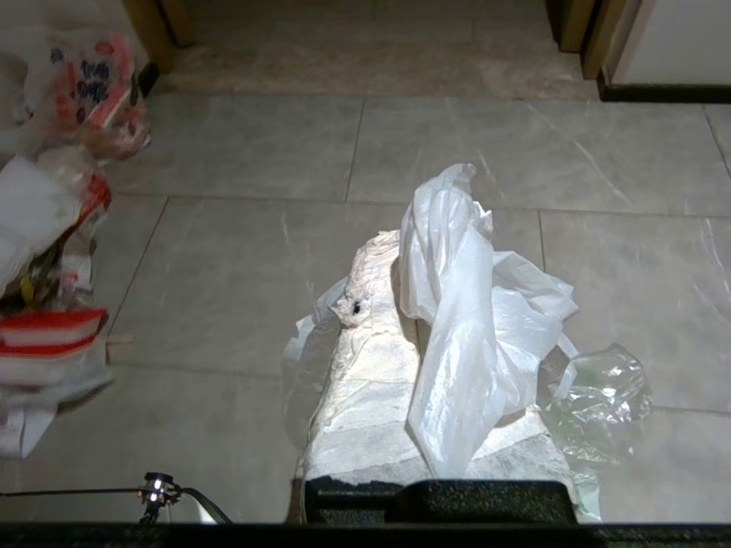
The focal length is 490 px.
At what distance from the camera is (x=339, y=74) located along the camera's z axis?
4.346ft

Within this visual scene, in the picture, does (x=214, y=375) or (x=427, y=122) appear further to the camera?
(x=427, y=122)

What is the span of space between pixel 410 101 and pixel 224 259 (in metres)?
0.614

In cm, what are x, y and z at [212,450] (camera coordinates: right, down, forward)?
(-24.6, 28.4, 78.5)

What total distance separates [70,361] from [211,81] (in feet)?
2.808

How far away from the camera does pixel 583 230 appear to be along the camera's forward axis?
3.203 feet

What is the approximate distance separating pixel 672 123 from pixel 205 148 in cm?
109.9

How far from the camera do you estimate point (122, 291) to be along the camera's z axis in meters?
0.973

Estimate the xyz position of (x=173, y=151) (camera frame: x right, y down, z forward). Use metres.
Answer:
(-0.465, -0.297, 1.195)

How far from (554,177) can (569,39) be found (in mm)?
477

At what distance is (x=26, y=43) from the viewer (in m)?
1.053

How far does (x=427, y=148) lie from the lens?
113.6 centimetres

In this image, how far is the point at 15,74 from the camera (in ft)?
3.617

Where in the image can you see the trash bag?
(464, 304)

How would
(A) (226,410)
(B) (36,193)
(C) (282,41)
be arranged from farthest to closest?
(C) (282,41), (B) (36,193), (A) (226,410)

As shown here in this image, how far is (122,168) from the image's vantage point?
1.176 m

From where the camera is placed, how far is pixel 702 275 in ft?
2.960

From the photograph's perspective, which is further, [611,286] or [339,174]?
[339,174]
